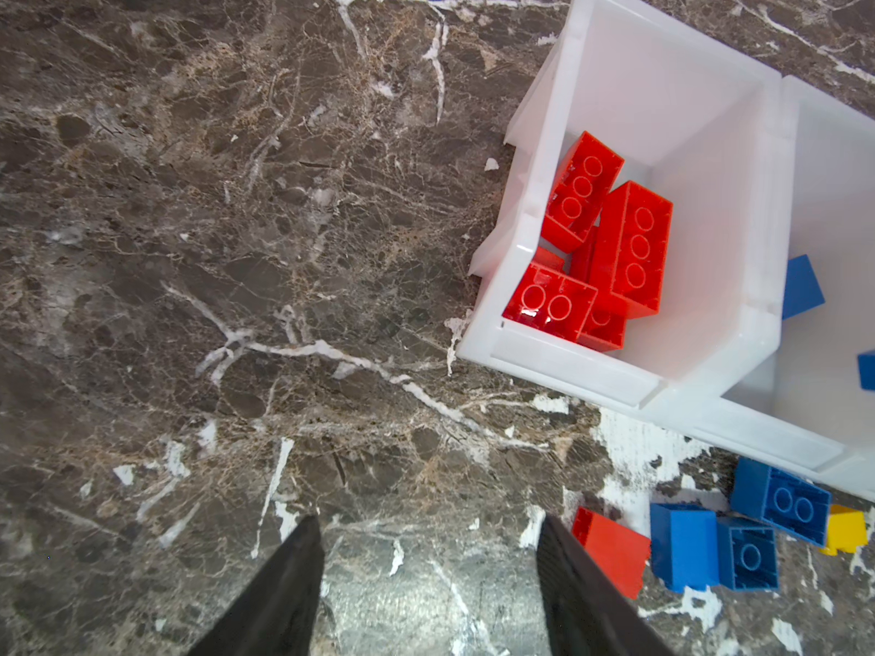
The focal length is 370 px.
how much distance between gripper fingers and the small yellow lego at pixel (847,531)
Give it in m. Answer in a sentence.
Distance from the claw tips to the small yellow lego at pixel (847,531) is estimated at 0.312 m.
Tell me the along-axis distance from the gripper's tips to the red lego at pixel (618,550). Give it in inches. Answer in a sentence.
Projected onto the approach axis, the distance from the fingertips to the red lego at pixel (618,550) comes to 2.7 in.
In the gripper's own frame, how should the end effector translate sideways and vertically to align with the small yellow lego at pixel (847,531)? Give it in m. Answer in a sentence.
In gripper coordinates, pointing the fingers straight at the small yellow lego at pixel (847,531) calls for a shift of 0.270 m to the right and 0.127 m down.
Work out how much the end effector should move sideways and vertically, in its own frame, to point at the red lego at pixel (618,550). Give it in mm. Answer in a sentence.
To center the red lego at pixel (618,550) on the tool axis, the gripper moves 108 mm to the right and 109 mm down.
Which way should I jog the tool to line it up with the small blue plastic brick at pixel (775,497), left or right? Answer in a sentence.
From the hand's current position, the small blue plastic brick at pixel (775,497) is to the right.
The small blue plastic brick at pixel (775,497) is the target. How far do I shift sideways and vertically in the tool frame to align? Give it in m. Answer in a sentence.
The sideways and vertical offset from the gripper's axis to the small blue plastic brick at pixel (775,497) is 0.211 m to the right and 0.098 m down.
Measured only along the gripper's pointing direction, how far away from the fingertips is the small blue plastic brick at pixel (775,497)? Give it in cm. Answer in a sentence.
Along the tool axis, the small blue plastic brick at pixel (775,497) sits beyond the tool tip by 9.2 cm.
